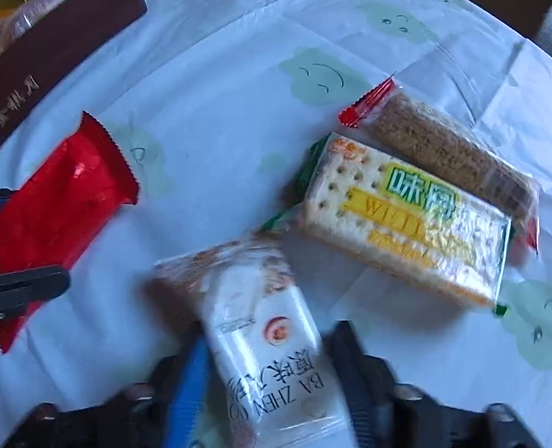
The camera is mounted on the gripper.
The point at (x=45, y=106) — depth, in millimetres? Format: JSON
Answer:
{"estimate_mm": 178}
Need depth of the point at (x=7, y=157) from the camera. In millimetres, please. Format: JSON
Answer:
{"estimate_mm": 162}
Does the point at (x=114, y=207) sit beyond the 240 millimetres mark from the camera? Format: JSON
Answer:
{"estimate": false}
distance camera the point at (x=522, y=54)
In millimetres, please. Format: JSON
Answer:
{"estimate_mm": 196}
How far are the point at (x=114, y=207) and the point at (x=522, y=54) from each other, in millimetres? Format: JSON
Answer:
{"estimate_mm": 323}
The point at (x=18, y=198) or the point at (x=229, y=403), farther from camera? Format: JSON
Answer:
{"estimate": "point at (x=18, y=198)"}
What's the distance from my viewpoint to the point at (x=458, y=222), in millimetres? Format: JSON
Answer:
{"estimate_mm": 114}
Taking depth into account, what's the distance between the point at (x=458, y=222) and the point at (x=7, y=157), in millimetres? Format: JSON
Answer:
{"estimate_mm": 256}
